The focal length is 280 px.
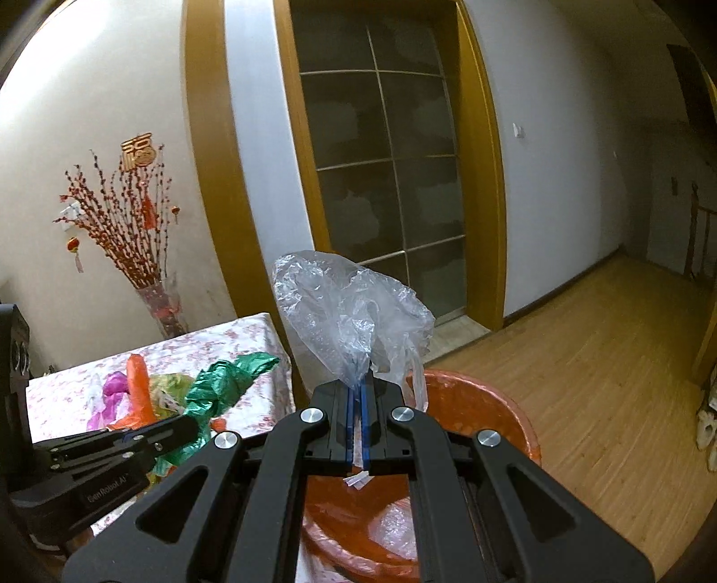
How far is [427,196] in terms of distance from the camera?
4.780 feet

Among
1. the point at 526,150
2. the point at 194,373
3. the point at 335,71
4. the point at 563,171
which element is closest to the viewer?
the point at 194,373

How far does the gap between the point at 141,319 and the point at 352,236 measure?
1.07 meters

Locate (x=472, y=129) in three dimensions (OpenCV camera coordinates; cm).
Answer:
(62.4, -88.5, 123.0)

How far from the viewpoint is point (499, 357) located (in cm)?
139.1

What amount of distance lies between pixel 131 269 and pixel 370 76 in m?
1.36

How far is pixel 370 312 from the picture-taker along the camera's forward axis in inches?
4.82

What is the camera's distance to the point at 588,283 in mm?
1882

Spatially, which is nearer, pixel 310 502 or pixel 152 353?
pixel 310 502

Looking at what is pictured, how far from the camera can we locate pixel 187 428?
0.14 meters

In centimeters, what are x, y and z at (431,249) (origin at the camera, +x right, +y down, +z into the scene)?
(43.4, -24.8, 158.2)

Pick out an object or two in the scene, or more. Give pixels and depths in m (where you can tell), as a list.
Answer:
- orange basket (501, 417): 0.290 m
- clear bag (350, 313)

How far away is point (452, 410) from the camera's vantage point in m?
0.36

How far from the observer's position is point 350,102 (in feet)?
3.72

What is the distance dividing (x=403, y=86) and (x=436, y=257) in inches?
40.34

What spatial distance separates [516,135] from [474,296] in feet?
3.45

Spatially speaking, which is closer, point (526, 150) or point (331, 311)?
point (331, 311)

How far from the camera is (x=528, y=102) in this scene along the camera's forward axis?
3.807 ft
